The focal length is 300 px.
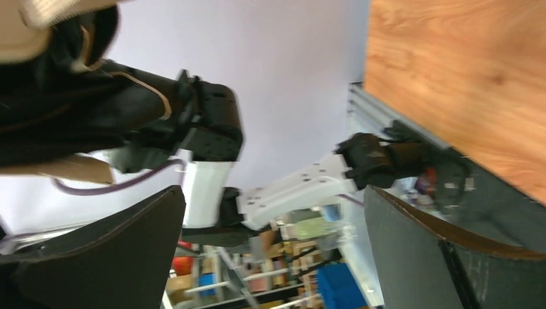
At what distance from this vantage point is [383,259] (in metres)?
0.112

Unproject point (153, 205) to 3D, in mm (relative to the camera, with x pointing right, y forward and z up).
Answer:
(-45, 114, -19)

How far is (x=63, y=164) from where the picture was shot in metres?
0.143

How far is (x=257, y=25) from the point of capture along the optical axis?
2.147ft

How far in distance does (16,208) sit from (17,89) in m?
0.864

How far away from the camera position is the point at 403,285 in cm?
9.5

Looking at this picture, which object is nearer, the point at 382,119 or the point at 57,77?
the point at 57,77

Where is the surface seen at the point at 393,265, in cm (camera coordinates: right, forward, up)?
(4.2, 10.3, -3.8)

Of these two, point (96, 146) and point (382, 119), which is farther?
point (382, 119)

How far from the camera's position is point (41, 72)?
123mm

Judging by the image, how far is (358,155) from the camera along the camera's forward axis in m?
0.478

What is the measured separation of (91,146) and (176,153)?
0.186m

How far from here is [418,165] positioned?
50.0 cm

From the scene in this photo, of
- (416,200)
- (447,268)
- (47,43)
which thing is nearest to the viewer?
(447,268)

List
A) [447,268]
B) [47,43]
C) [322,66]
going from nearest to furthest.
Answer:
[447,268] → [47,43] → [322,66]

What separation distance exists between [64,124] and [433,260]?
0.536 ft

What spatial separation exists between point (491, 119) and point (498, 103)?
22mm

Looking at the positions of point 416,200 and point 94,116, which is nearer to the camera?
point 94,116

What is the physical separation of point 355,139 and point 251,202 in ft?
0.661

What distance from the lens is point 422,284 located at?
0.273 feet

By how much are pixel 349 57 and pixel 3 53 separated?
71.1 cm

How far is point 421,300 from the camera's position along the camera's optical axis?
0.083 metres

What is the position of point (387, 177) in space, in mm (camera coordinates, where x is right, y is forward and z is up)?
(180, 474, -37)
